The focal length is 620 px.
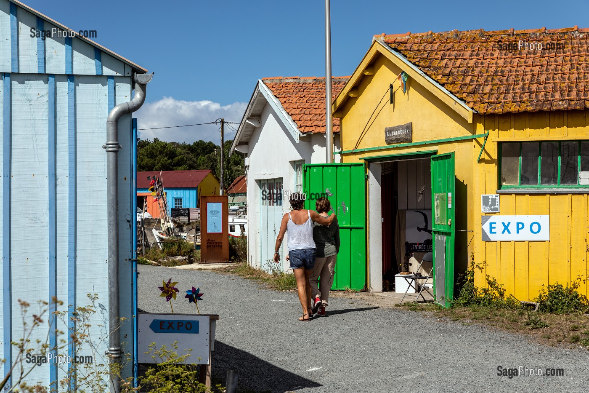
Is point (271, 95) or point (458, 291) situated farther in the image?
point (271, 95)

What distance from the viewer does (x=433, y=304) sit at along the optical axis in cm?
1019

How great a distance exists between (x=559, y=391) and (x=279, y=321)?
450 centimetres

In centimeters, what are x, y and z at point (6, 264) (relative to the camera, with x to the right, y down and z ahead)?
(-226, 54, 491)

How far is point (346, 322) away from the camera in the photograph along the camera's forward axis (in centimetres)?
902

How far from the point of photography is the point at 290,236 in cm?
899

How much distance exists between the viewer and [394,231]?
1341 centimetres

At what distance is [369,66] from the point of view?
12062 millimetres

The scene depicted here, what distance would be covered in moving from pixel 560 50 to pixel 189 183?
43774 mm

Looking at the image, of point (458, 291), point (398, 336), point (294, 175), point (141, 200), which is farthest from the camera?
point (141, 200)

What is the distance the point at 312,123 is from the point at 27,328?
370 inches

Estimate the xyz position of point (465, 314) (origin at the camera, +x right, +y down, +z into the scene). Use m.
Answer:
(2.51, 1.73, 9.16)

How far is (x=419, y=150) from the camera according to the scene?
10836mm

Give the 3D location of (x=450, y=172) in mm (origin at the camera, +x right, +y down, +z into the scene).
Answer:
(2380, -366, 9539)

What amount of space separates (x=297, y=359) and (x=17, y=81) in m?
4.09

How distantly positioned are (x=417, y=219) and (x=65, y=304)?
9225 mm

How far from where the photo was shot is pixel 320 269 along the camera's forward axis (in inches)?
371

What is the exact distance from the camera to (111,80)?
5094 millimetres

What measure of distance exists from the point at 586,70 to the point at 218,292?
7787 mm

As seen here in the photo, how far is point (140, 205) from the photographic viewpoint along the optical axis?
5647cm

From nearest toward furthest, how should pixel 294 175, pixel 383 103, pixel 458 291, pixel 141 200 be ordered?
pixel 458 291 → pixel 383 103 → pixel 294 175 → pixel 141 200

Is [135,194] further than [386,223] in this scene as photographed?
No

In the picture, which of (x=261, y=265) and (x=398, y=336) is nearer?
(x=398, y=336)
